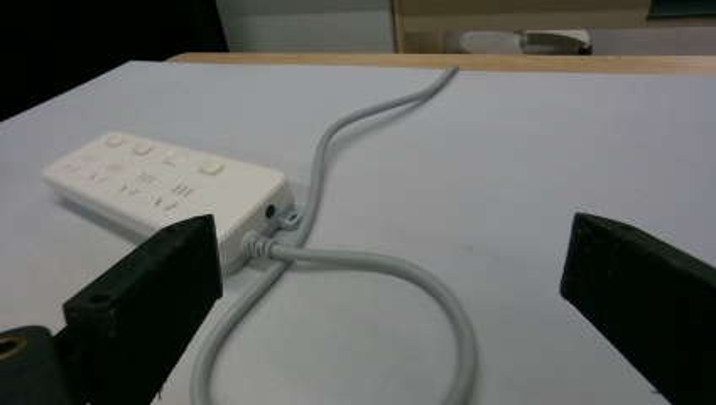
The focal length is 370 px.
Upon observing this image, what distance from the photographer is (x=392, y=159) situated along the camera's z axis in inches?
10.87

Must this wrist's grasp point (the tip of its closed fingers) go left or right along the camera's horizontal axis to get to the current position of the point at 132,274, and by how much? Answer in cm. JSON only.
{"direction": "left", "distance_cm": 5.0}

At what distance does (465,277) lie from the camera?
0.186 metres

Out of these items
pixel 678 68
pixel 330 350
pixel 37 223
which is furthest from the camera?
pixel 678 68

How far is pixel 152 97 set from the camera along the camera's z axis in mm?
469

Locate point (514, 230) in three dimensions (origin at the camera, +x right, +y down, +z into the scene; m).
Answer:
(0.087, 0.016, 0.204)

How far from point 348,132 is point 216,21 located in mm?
1558

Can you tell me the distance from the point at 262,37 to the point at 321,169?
1585 mm

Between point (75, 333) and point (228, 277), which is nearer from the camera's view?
point (75, 333)

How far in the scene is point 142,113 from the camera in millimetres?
431

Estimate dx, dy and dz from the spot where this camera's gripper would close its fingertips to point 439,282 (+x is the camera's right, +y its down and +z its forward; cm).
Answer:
(3.2, 3.4, 7.0)

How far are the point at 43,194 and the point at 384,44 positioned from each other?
1366 mm

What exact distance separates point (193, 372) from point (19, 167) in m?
0.356

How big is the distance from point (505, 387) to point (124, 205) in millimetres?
239

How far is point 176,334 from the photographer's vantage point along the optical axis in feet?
0.242

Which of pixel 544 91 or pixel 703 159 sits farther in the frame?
pixel 544 91

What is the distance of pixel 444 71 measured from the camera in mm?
364

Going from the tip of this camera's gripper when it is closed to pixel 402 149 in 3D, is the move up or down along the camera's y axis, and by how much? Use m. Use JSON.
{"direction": "up", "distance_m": 0.047}

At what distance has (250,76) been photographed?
0.463 m

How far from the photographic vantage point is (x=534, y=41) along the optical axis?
68.94 inches

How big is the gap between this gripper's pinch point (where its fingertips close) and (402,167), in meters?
0.158

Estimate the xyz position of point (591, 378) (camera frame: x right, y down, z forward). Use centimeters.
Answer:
(9.1, 6.9, 14.1)

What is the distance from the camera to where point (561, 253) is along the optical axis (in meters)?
0.187

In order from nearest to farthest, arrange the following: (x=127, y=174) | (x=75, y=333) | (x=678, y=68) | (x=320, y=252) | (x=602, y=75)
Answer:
(x=75, y=333) < (x=320, y=252) < (x=127, y=174) < (x=602, y=75) < (x=678, y=68)

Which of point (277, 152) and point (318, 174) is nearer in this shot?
point (318, 174)

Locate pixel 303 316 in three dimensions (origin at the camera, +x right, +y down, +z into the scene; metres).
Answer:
(-0.027, 0.057, 0.183)

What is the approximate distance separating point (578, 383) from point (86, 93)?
25.82 inches
